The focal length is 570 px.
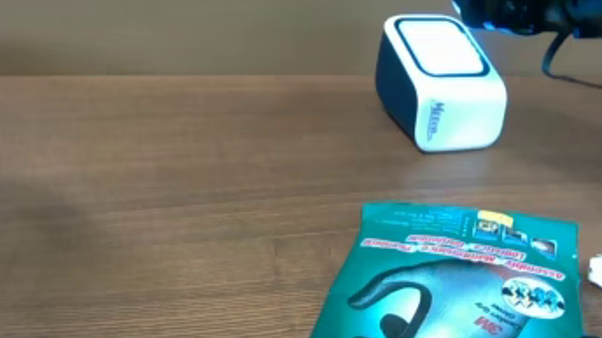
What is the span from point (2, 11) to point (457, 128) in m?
0.437

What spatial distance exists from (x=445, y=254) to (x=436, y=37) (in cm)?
25.7

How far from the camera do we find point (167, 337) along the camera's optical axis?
303 millimetres

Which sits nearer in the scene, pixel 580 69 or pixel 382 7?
pixel 382 7

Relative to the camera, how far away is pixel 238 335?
1.015ft

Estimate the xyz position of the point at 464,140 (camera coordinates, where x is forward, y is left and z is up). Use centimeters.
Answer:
(50.6, -14.3, 2.5)

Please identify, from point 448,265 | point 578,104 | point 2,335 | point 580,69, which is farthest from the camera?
point 580,69

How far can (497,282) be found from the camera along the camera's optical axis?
31.8 centimetres

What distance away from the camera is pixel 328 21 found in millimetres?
606

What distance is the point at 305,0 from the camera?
1.928ft

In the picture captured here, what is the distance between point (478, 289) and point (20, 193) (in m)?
0.313

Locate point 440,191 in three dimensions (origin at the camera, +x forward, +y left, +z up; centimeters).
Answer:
(45.5, -10.9, -1.8)

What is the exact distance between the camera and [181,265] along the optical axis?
35.3 centimetres

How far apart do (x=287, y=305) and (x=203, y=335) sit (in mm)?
53

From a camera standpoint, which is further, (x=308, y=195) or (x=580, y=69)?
(x=580, y=69)

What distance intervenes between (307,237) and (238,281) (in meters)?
0.063

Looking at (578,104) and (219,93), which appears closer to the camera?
(219,93)

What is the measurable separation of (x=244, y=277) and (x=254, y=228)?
0.162ft

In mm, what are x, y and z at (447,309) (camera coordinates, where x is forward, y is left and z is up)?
(303, -77, -74)

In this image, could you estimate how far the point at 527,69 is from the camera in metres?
0.698

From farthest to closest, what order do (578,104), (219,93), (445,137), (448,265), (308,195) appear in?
(578,104) > (219,93) > (445,137) > (308,195) > (448,265)

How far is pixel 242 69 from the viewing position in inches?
24.15

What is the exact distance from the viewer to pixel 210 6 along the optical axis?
57.0 centimetres
